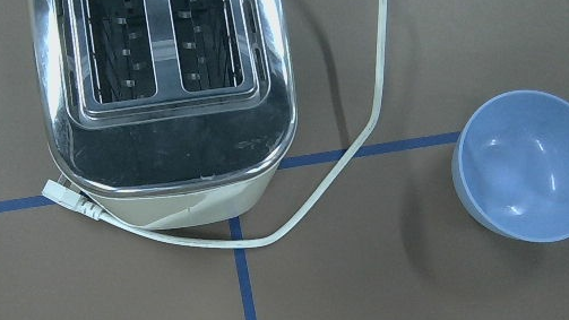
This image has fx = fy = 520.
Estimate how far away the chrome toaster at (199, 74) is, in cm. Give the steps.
Actual span ≈ 14.8 cm
Endpoints: (40, 92), (290, 64)
Span in pixels = √((290 - 40)² + (92 - 64)²) = 252 px
Distance from the camera = focal length × actual span / span in pixels = 520 × 14.8 / 252 = 30.5 cm
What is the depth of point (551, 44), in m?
0.53
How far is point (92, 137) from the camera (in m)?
0.30
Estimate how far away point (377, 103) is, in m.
0.47
